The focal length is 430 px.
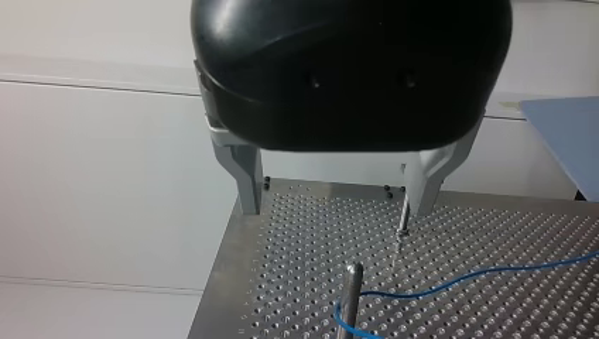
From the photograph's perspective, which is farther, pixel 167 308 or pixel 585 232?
pixel 167 308

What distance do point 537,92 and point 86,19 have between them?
138.7 cm

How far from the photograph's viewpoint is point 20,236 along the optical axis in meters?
1.353

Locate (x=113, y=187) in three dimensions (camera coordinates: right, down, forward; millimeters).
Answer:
(-564, 12, 1273)

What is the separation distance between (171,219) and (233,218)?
0.763 metres

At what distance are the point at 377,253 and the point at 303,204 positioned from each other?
0.163m

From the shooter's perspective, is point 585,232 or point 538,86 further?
point 538,86

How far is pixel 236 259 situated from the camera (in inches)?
20.95

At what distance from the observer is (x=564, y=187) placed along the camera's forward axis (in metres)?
1.255

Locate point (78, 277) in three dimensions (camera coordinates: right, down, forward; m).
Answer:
(-0.745, 0.312, 1.421)

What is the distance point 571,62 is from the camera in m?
1.308

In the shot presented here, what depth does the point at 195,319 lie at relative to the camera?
17.01 inches

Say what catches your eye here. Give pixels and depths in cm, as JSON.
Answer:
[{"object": "upright post", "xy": [352, 293], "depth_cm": 26.8}, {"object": "thinner post", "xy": [401, 223], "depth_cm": 62.1}]

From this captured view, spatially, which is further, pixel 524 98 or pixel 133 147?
pixel 524 98

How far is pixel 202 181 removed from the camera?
1.262 meters

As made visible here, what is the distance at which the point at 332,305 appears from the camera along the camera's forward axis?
0.468 meters

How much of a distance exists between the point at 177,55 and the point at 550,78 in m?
1.145

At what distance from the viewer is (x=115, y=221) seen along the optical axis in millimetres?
1326
